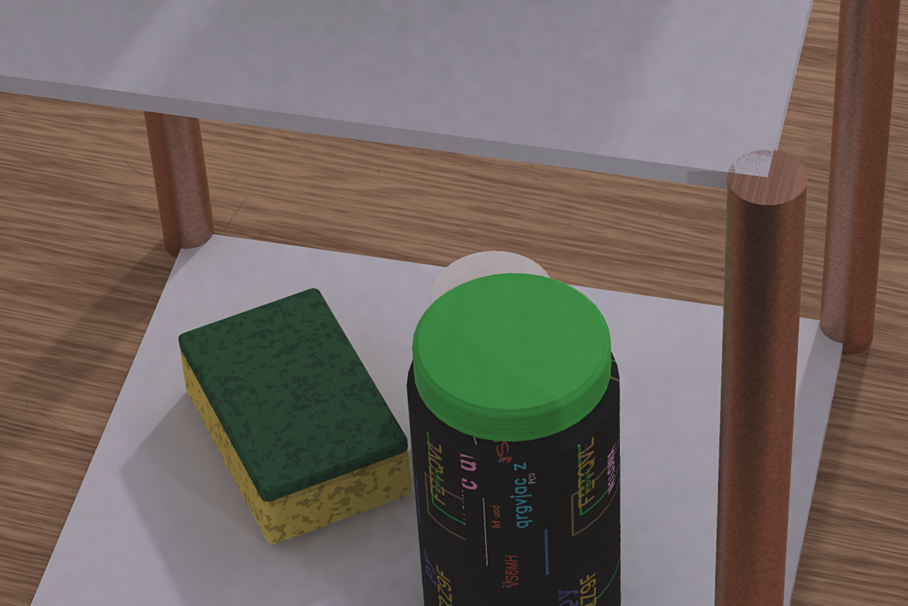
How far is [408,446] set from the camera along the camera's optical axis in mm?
1128

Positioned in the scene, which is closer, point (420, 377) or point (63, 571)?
point (420, 377)

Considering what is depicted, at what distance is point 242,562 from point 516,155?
1.103 feet

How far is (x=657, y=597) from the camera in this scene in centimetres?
107.4

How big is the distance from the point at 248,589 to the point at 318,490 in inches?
1.69

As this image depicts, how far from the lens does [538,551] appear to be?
0.993 metres

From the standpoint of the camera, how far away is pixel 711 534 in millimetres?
1093

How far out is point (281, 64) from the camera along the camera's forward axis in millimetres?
821

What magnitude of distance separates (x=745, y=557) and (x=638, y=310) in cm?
30.2

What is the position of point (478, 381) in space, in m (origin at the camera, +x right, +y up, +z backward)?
(0.008, -0.025, -0.958)

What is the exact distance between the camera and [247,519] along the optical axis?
110.8 cm

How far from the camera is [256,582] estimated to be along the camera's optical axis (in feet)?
3.566

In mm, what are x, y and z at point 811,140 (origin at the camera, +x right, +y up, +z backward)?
(146, 66, -1242)

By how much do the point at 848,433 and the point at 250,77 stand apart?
15.30 inches

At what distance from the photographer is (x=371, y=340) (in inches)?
45.92

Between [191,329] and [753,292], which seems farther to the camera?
[191,329]

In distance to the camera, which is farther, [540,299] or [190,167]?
[190,167]
